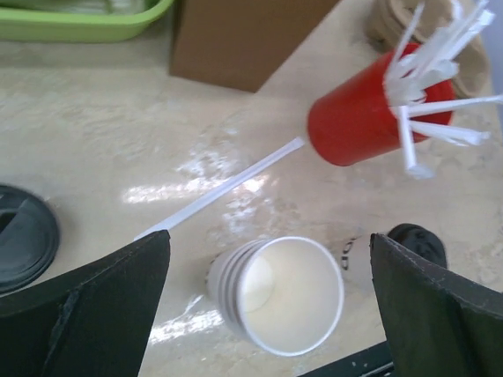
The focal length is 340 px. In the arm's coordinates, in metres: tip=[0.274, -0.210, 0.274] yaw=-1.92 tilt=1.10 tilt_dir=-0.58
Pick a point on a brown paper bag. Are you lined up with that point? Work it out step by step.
Brown paper bag: pixel (241, 21)
Going straight down, the gripper lands at: (180, 251)
Error right in the image ≈ 0.019 m
Error up in the image ≈ 0.196 m
Image right, in the arm's axes = (cos(yaw), sin(yaw)) = (cos(-1.92), sin(-1.92)) = (-0.342, -0.940)
Image up, in the arm's axes = (-sin(yaw), cos(yaw)) = (0.940, -0.342)
Move = error right · image right + error up · image up = 0.019 · (-0.342, -0.940) + 0.196 · (0.940, -0.342) = (0.178, -0.085) m
Target = tip + move = (0.274, -0.210) + (0.178, -0.085) = (0.452, -0.295) m
Distance to move = √(0.178² + (-0.085)²) = 0.197 m
Lined up (within 0.02 m)? 0.197 ≥ 0.02, so no
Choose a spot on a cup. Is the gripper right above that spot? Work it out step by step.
Cup: pixel (277, 290)
Going straight down, the gripper lands at: (180, 251)
Error right in the image ≈ 0.092 m
Error up in the image ≈ -0.040 m
Image right, in the arm's axes = (cos(yaw), sin(yaw)) = (cos(-1.92), sin(-1.92)) = (-0.342, -0.940)
Image up, in the arm's axes = (-sin(yaw), cos(yaw)) = (0.940, -0.342)
Move = error right · image right + error up · image up = 0.092 · (-0.342, -0.940) + (-0.040) · (0.940, -0.342) = (-0.069, -0.073) m
Target = tip + move = (0.274, -0.210) + (-0.069, -0.073) = (0.205, -0.283) m
Distance to move = √((-0.069)² + (-0.073)²) = 0.100 m
Lined up (within 0.02 m)? 0.100 ≥ 0.02, so no
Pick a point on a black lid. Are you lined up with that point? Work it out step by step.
Black lid: pixel (30, 235)
Going straight down, the gripper lands at: (180, 251)
Error right in the image ≈ -0.135 m
Error up in the image ≈ 0.011 m
Image right, in the arm's axes = (cos(yaw), sin(yaw)) = (cos(-1.92), sin(-1.92)) = (-0.342, -0.940)
Image up, in the arm's axes = (-sin(yaw), cos(yaw)) = (0.940, -0.342)
Move = error right · image right + error up · image up = -0.135 · (-0.342, -0.940) + 0.011 · (0.940, -0.342) = (0.057, 0.123) m
Target = tip + move = (0.274, -0.210) + (0.057, 0.123) = (0.331, -0.087) m
Distance to move = √(0.057² + 0.123²) = 0.136 m
Lined up (within 0.02 m)? 0.136 ≥ 0.02, so no
